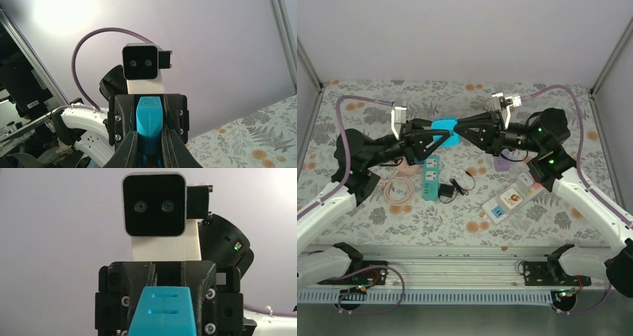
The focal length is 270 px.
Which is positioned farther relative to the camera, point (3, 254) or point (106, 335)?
point (3, 254)

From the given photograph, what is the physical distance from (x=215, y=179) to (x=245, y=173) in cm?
8.0

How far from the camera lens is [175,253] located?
0.640 ft

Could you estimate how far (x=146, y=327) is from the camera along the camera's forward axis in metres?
0.07

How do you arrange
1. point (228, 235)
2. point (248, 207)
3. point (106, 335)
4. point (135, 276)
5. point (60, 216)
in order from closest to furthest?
1. point (135, 276)
2. point (106, 335)
3. point (228, 235)
4. point (248, 207)
5. point (60, 216)

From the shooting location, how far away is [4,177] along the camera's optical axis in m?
0.76

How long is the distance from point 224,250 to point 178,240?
7.4 centimetres

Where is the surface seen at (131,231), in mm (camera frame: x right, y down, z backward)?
(-11, -14, -189)

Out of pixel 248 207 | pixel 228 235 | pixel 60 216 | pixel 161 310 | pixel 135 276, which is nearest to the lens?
pixel 161 310

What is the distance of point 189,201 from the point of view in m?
0.19

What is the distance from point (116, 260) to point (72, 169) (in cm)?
26.6

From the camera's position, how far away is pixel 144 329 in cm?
6.7

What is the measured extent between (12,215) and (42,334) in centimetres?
34.2

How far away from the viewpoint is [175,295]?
88 mm

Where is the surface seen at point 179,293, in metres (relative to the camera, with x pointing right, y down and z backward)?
(0.010, 0.014, -0.089)

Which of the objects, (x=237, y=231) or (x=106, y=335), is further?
(x=237, y=231)

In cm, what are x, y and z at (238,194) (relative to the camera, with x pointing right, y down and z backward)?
(23.4, -14.7, -69.8)

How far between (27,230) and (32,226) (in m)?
0.02

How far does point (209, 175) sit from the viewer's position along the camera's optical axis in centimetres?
70.4

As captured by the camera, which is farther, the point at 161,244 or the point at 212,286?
the point at 161,244

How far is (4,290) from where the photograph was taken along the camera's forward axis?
0.77 m

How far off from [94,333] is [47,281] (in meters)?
0.19

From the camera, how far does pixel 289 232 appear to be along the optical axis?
2.262ft
